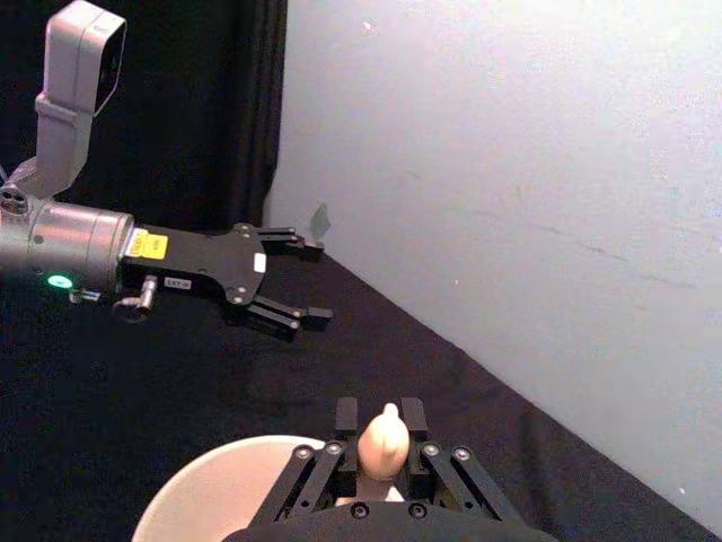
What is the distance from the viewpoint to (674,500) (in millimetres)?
373

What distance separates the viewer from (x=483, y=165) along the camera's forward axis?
1.678 ft

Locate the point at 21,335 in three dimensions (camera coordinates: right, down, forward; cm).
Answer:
(-30.9, 5.9, 40.4)

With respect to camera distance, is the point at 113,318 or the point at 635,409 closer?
the point at 635,409

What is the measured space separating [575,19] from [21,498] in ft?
1.876

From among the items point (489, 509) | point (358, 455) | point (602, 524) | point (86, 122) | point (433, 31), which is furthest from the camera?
point (433, 31)

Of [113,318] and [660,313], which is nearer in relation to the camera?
[660,313]

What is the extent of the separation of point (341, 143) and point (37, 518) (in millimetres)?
623

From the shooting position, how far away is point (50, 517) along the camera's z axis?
25.6cm

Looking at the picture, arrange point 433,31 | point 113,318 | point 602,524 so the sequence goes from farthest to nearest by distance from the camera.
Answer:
1. point 433,31
2. point 113,318
3. point 602,524

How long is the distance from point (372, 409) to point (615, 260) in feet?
0.849

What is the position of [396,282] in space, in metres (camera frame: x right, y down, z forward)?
(0.055, 0.017, 0.649)

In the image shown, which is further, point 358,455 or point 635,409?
point 635,409

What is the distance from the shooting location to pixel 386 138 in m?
0.648

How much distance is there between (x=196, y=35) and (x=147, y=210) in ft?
1.173

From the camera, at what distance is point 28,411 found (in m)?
0.323

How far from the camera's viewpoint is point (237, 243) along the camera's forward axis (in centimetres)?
34.2

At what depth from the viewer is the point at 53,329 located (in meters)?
0.423

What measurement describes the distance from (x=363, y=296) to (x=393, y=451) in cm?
50.8

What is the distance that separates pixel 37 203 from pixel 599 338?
18.17 inches

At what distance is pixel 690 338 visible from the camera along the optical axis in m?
0.356

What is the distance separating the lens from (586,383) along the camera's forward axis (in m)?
0.429

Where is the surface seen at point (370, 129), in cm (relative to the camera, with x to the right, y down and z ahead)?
(1.8, -21.7, 67.7)
